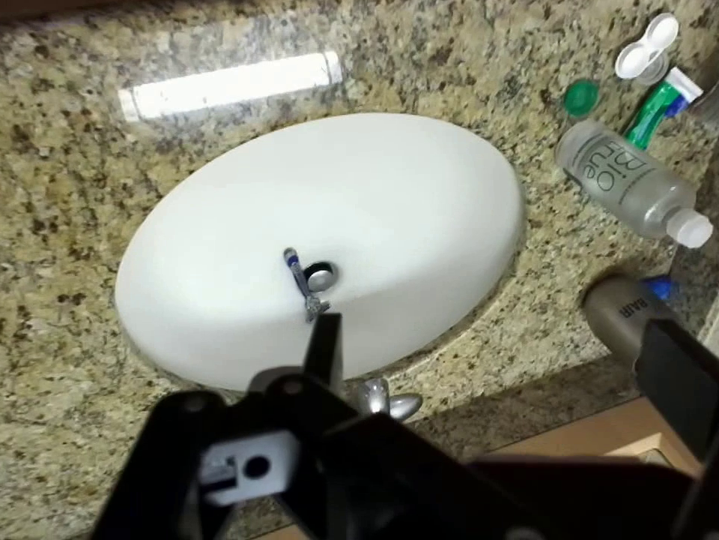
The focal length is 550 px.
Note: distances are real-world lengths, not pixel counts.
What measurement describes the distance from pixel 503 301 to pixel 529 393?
20.3 cm

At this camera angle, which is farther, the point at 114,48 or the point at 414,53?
the point at 414,53

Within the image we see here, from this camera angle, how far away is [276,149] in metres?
0.457

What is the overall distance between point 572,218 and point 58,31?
50.3 cm

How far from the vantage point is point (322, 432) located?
100 millimetres

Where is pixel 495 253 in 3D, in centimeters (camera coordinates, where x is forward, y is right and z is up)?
(61.4, 15.4, 1.8)

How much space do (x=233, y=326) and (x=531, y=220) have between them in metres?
0.336

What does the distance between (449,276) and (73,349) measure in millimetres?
382

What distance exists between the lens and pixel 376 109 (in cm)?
45.9

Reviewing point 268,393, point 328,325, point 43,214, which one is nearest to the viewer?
point 268,393

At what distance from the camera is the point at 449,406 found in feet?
2.479

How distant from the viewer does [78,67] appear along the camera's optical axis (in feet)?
1.244

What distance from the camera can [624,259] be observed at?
679 millimetres

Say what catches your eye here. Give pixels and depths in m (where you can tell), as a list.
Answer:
- clear bottle (626, 180)
- sink (365, 194): 0.517 m
- steel cup (626, 316): 0.638 m

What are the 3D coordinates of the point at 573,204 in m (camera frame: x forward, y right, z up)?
(0.594, 0.236, 0.072)

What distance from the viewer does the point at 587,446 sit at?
706 millimetres

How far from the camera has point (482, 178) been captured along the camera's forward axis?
54.2 cm

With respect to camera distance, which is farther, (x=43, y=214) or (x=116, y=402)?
(x=116, y=402)
